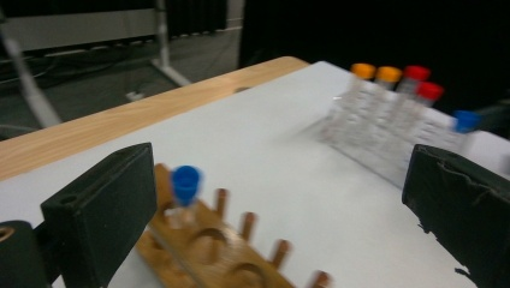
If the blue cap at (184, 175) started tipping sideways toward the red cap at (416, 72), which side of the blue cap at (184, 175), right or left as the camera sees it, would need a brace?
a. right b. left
a. right
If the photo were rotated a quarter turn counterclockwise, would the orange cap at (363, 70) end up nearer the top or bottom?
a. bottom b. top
b. top
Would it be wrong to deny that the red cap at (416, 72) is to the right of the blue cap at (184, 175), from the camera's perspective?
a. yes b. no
a. yes
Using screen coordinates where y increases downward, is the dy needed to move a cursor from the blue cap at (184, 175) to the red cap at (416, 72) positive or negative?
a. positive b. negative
b. negative
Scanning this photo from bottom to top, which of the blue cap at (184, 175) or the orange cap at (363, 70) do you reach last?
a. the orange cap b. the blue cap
a. the orange cap
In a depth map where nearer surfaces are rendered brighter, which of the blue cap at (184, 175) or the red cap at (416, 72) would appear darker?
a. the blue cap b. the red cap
b. the red cap
